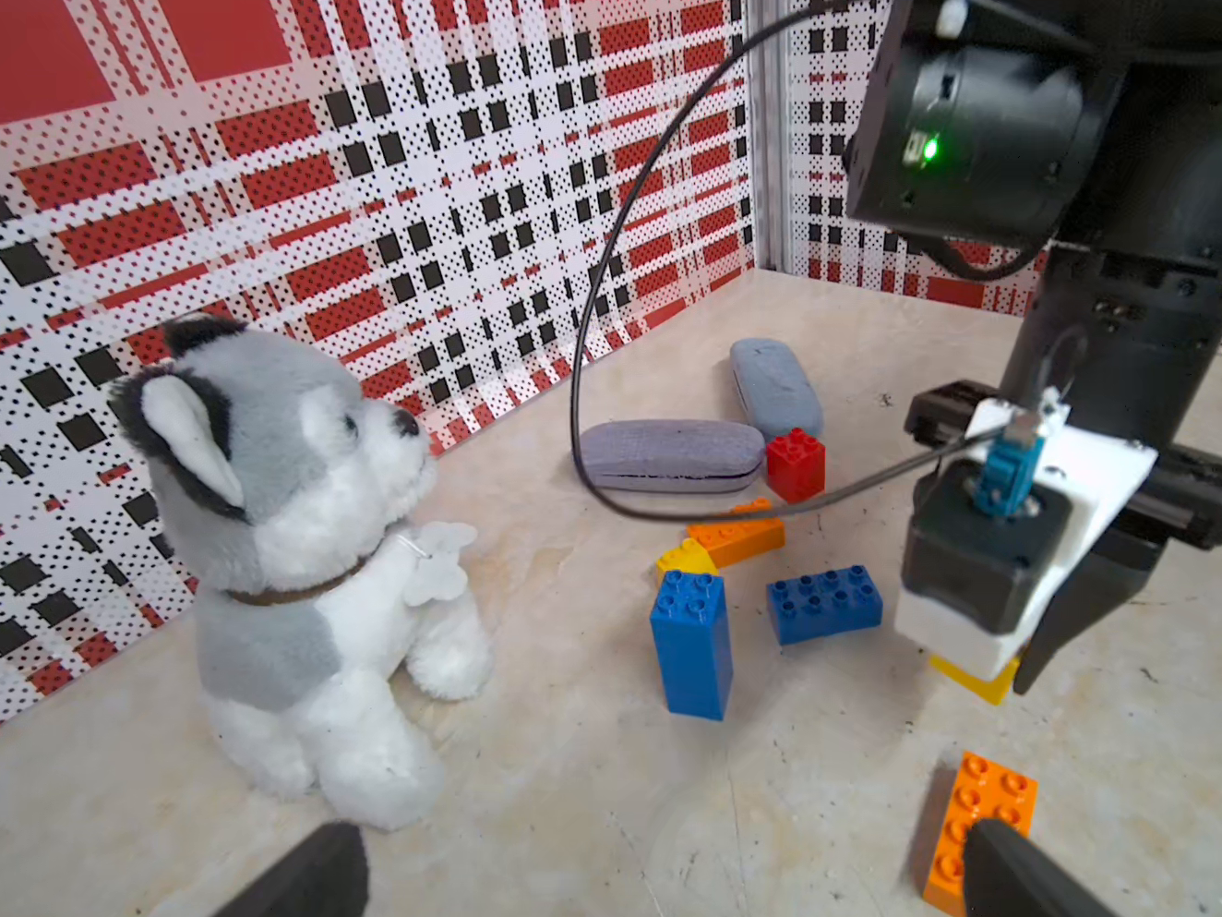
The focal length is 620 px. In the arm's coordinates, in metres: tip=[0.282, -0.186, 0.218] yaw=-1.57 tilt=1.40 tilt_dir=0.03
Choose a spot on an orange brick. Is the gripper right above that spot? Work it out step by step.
Orange brick: pixel (994, 793)
Going straight down, the gripper lands: below the image
Gap right in the image ≈ 0.126 m
Gap up in the image ≈ 0.106 m
Image right, in the arm's axes = (cos(yaw), sin(yaw)) = (cos(-1.57), sin(-1.57)) = (0.001, -1.000)
Image up, in the arm's axes = (-sin(yaw), cos(yaw)) = (1.000, 0.001)
Move = gap right × image right + gap up × image up = 0.126 × (0.001, -1.000) + 0.106 × (1.000, 0.001) = (0.106, -0.126) m
Target = tip + move = (0.282, -0.186) + (0.106, -0.126) = (0.388, -0.312) m
Length of the move = √(0.106² + (-0.126)²) = 0.165 m
Lined up (within 0.02 m)? 0.165 ≥ 0.02, so no
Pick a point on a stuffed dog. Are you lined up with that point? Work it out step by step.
Stuffed dog: pixel (293, 470)
Going straight down, the gripper lands: below the image
Gap right in the image ≈ -0.155 m
Gap up in the image ≈ 0.166 m
Image right, in the arm's axes = (cos(yaw), sin(yaw)) = (cos(-1.57), sin(-1.57)) = (0.001, -1.000)
Image up, in the arm's axes = (-sin(yaw), cos(yaw)) = (1.000, 0.001)
Move = gap right × image right + gap up × image up = -0.155 × (0.001, -1.000) + 0.166 × (1.000, 0.001) = (0.166, 0.155) m
Target = tip + move = (0.282, -0.186) + (0.166, 0.155) = (0.448, -0.031) m
Length of the move = √(0.166² + 0.155²) = 0.227 m
Lined up (within 0.02 m)? 0.227 ≥ 0.02, so no
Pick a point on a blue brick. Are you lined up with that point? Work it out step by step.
Blue brick: pixel (692, 643)
Going straight down, the gripper lands: below the image
Gap right in the image ≈ -0.003 m
Gap up in the image ≈ 0.165 m
Image right, in the arm's axes = (cos(yaw), sin(yaw)) = (cos(-1.57), sin(-1.57)) = (0.001, -1.000)
Image up, in the arm's axes = (-sin(yaw), cos(yaw)) = (1.000, 0.001)
Move = gap right × image right + gap up × image up = -0.003 × (0.001, -1.000) + 0.165 × (1.000, 0.001) = (0.165, 0.003) m
Target = tip + move = (0.282, -0.186) + (0.165, 0.003) = (0.447, -0.183) m
Length of the move = √(0.165² + 0.003²) = 0.165 m
Lined up (within 0.02 m)? 0.165 ≥ 0.02, so no
